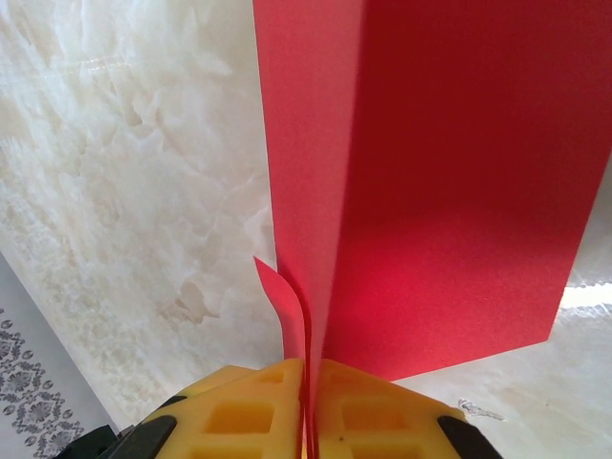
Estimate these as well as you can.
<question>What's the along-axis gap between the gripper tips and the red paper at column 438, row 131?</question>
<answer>Roughly 23 millimeters ahead of the tips.</answer>
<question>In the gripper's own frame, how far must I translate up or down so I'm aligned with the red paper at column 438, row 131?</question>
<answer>It's 55 millimeters up.</answer>
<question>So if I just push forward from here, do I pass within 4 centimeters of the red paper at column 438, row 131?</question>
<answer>No</answer>
